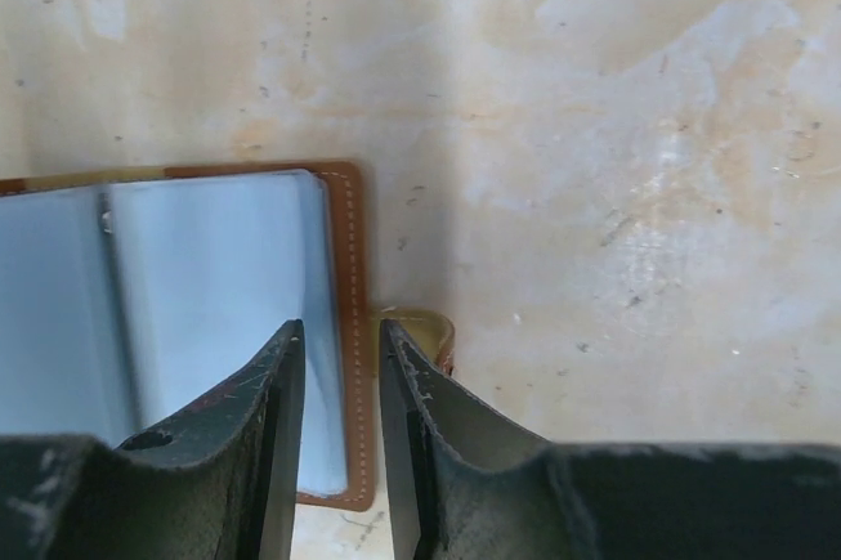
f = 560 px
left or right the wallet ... left
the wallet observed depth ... 0.15 metres
